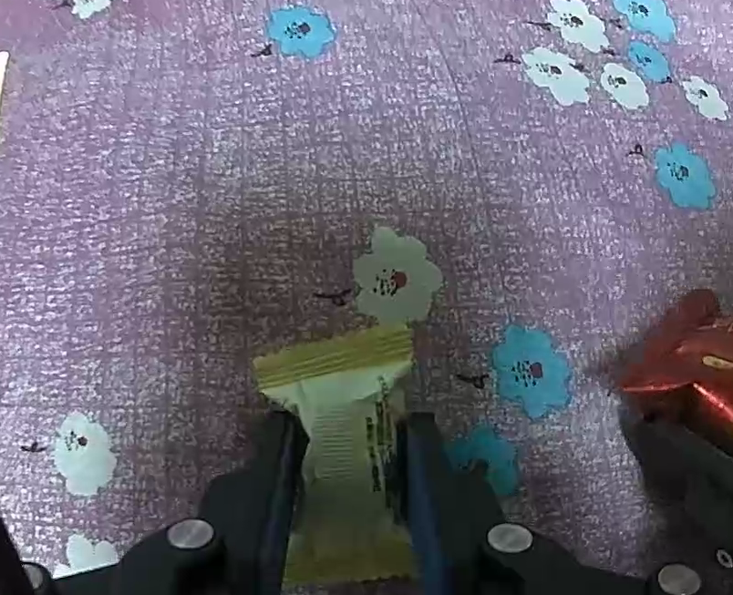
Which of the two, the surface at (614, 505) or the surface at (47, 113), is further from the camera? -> The surface at (47, 113).
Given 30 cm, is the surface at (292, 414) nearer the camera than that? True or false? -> True.
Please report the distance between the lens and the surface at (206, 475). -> 11.9 cm.
